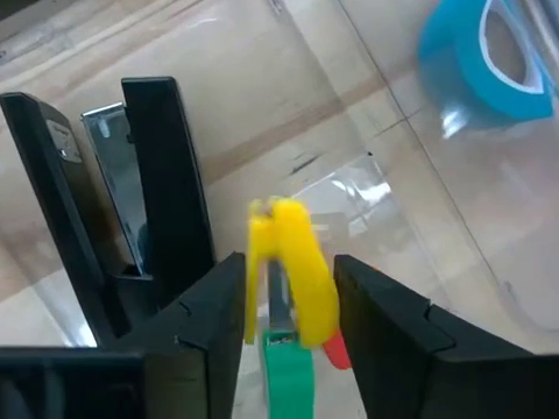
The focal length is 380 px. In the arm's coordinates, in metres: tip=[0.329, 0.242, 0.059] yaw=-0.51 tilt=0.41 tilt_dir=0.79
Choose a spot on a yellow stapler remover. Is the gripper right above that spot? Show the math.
Yellow stapler remover: pixel (291, 270)
Where the gripper would land: (291, 278)
Gap right in the picture ≈ -0.003 m
Gap up in the picture ≈ 0.004 m
Picture right, in the arm's axes = (cos(yaw), sin(yaw)) = (cos(-0.51), sin(-0.51)) = (0.873, -0.488)
Picture up, in the arm's axes = (-sin(yaw), cos(yaw)) = (0.488, 0.873)
Move = gap right × picture right + gap up × picture up = -0.003 × (0.873, -0.488) + 0.004 × (0.488, 0.873) = (-0.001, 0.005) m
New position = tip + move = (0.329, 0.242) + (-0.001, 0.005) = (0.328, 0.247) m
Distance to move = √((-0.001)² + 0.005²) = 0.005 m
Lined up (within 0.02 m)? 0.005 < 0.02, so yes
